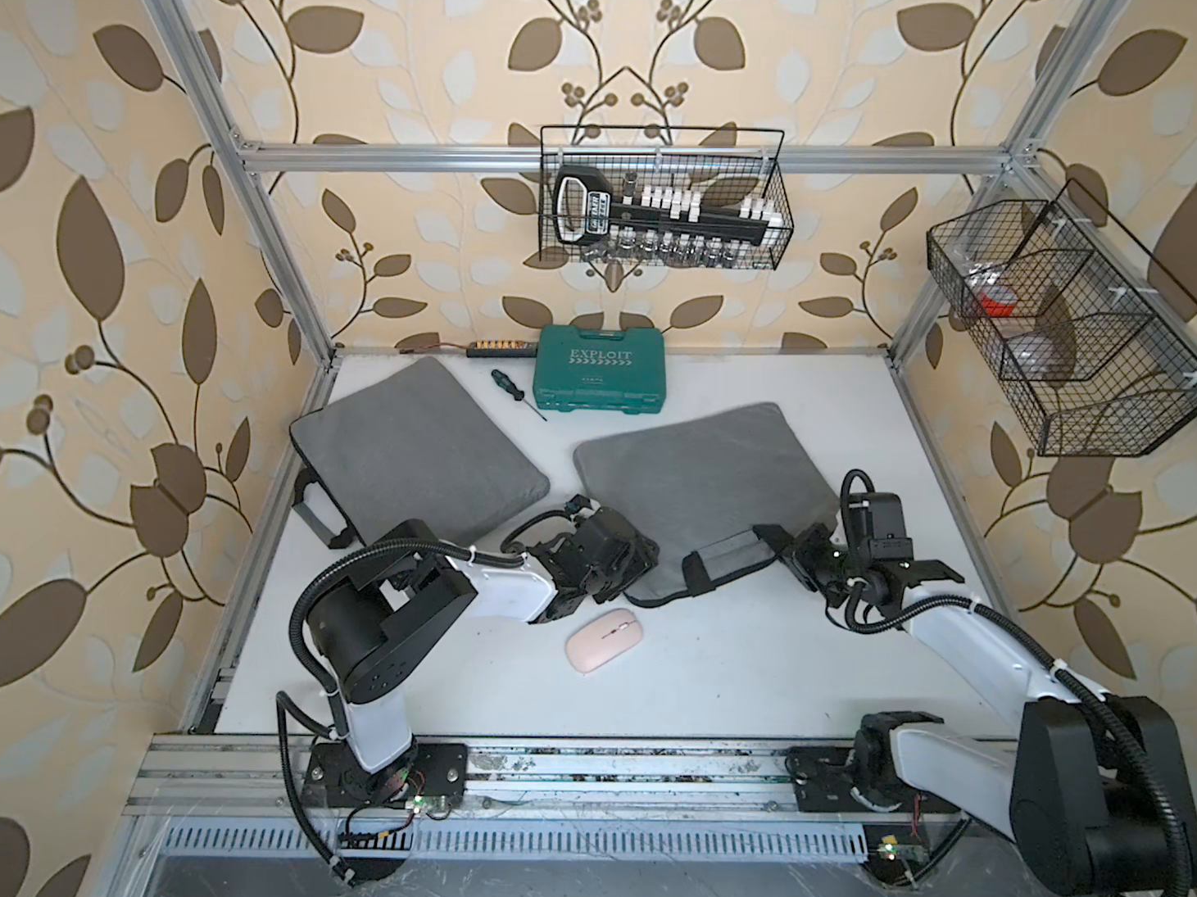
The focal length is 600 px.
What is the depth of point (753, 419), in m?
1.106
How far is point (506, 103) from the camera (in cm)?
89.4
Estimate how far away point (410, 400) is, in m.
1.131
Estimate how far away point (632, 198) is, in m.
0.841
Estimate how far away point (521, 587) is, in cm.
60.8
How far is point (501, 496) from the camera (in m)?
0.982
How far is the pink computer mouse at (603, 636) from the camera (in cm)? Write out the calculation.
Edges: (565, 655), (641, 616)
Real size: about 12.2 cm
Size in the image = sqrt((641 - 565)^2 + (655 - 616)^2) = 85 px
Depth = focal length * real size / size in the image = 600 * 12.2 / 85 = 86.1 cm
